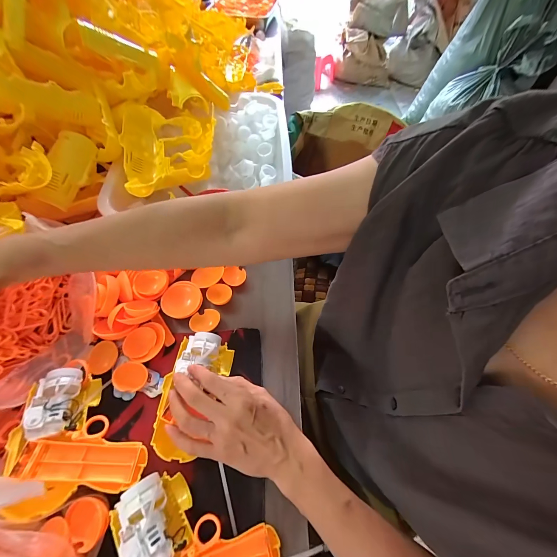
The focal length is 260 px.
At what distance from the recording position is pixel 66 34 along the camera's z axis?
0.391 m

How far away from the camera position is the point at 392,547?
9.26 inches

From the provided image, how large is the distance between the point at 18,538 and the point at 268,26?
1428mm

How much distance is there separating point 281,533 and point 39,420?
27.9 cm

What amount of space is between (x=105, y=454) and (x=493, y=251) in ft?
1.305

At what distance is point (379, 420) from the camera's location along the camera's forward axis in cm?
31.3

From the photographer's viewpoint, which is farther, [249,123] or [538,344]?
[249,123]

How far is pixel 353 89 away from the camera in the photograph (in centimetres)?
212.0

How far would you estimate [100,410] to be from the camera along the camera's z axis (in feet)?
1.048

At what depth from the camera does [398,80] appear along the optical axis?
206.3 cm

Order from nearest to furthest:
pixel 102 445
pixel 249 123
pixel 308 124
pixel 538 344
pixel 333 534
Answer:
pixel 538 344, pixel 333 534, pixel 102 445, pixel 249 123, pixel 308 124

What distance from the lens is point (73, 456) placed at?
11.00 inches

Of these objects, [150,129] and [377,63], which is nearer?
[150,129]

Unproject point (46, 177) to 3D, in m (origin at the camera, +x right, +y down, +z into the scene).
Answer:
(-0.301, -0.132, 0.343)

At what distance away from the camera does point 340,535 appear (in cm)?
24.2

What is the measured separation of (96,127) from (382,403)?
1.967ft

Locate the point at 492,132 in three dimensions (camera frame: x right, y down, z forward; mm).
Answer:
(136, -93, 168)

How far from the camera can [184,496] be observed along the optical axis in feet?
0.901

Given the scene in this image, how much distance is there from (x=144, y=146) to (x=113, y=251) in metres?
0.288

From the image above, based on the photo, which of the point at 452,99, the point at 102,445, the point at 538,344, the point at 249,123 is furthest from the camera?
the point at 452,99

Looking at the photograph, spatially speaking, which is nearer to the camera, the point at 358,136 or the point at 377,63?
the point at 358,136

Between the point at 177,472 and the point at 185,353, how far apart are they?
0.123m

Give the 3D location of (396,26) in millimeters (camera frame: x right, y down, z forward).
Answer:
(908, -1932, 2029)
